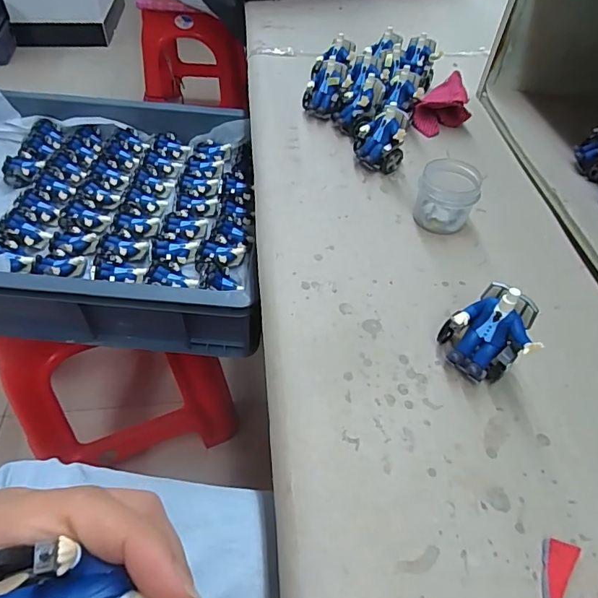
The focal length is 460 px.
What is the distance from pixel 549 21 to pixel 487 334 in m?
0.45

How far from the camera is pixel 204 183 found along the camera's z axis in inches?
28.50

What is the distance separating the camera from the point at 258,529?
35.9cm

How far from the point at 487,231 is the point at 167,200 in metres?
0.48

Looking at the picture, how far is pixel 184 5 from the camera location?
58.16 inches

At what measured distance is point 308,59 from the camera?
25.57 inches

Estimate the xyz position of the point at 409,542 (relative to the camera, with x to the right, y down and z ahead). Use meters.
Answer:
(0.059, 0.129, 0.260)

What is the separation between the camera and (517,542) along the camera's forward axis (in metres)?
0.26

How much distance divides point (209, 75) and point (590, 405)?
2160 mm

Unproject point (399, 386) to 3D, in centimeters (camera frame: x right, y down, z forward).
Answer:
(6.8, 5.9, 32.1)

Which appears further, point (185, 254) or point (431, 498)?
point (185, 254)

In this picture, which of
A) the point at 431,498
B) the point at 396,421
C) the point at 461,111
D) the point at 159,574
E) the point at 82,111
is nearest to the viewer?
the point at 159,574

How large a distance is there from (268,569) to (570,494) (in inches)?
8.05

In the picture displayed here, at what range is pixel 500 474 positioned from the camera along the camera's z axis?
0.940 feet

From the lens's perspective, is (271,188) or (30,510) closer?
(30,510)

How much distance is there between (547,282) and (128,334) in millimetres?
472

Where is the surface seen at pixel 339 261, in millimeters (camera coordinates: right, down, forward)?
(35, -33, 393)

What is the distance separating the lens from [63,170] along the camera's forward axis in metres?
0.71

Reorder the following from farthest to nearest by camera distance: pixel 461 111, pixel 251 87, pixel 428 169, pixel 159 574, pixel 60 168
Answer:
pixel 60 168 > pixel 251 87 > pixel 461 111 > pixel 428 169 > pixel 159 574

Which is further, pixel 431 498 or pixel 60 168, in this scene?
pixel 60 168

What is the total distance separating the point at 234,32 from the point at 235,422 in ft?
4.12

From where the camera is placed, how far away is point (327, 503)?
10.62 inches

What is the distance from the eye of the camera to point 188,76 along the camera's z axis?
2068 mm
